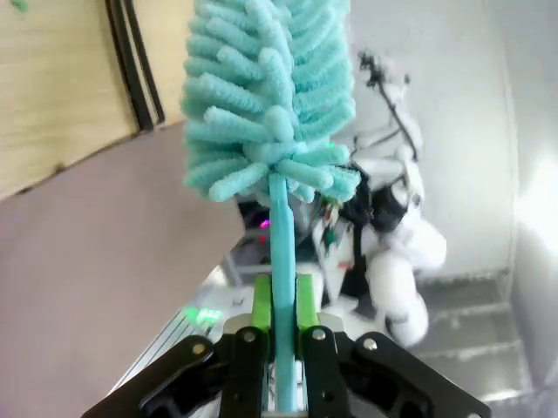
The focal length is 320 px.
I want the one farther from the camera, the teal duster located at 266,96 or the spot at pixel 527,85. The spot at pixel 527,85
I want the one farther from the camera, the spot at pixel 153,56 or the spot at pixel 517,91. The spot at pixel 517,91
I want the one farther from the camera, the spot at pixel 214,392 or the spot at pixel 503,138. The spot at pixel 503,138
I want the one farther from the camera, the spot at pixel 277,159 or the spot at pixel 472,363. The spot at pixel 472,363
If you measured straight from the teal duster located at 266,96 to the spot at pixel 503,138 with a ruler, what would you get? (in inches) Approx. 136.9 inches
